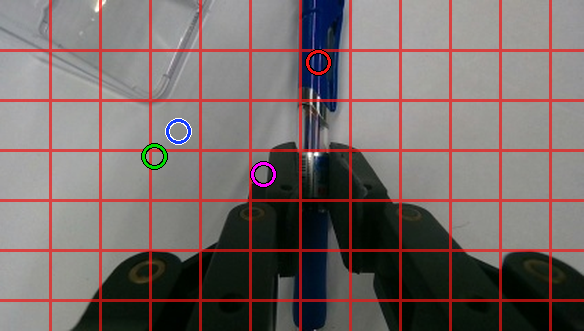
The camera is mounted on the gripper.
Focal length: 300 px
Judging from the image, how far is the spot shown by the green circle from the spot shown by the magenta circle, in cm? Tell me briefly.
About 4.3 cm, straight-line.
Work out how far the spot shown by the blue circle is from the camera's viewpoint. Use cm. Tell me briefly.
It's about 11.6 cm away.
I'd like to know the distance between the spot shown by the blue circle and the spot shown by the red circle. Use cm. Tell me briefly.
6.0 cm or so.
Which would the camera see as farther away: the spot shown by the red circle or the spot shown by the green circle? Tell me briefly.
I'd go with the spot shown by the green circle.
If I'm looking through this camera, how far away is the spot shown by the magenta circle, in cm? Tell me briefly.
11.4 cm.
